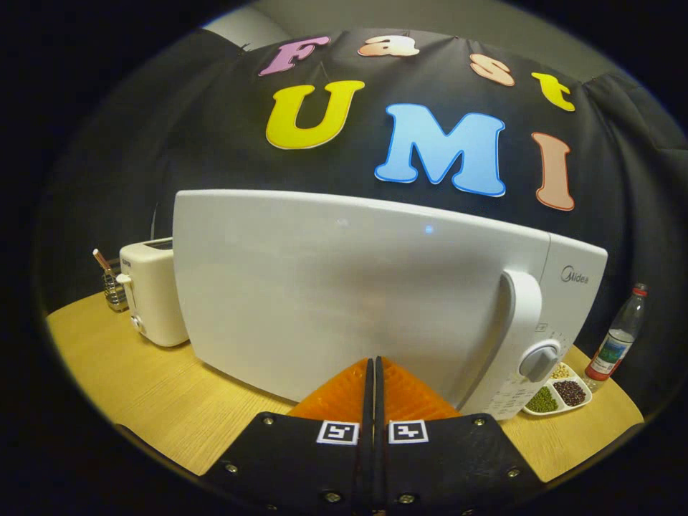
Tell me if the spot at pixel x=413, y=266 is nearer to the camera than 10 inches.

Yes.

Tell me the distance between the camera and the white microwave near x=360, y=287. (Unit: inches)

The depth is 5.4 inches.

